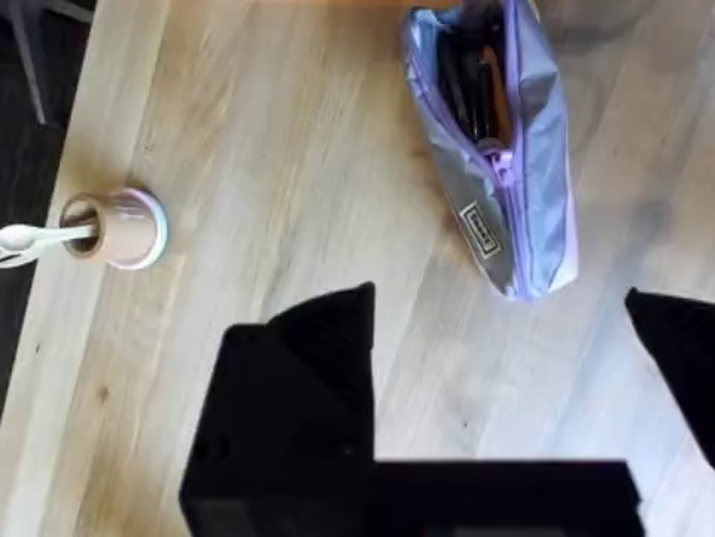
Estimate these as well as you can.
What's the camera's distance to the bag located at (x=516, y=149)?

About 13.8 in from the camera.

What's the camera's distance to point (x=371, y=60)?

About 18.8 in from the camera.

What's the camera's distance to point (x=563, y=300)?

About 16.8 in from the camera.

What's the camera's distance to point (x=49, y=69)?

About 58.8 in from the camera.

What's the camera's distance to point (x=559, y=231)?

About 14.3 in from the camera.

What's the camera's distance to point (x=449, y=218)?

About 17.9 in from the camera.

